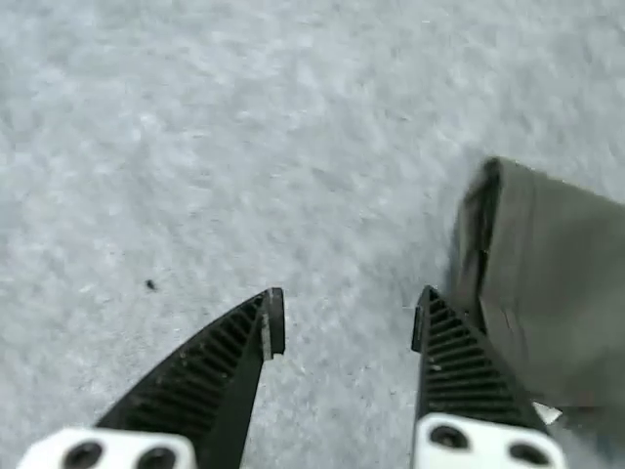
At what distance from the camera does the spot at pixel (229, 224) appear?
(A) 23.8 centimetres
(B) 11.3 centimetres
A
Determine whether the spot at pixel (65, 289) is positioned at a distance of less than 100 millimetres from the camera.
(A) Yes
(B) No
B
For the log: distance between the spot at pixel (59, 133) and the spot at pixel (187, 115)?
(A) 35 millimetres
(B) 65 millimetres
B
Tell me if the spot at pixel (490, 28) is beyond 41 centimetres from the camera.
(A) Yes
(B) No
B
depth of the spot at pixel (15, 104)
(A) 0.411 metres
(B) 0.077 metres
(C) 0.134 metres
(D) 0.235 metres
D
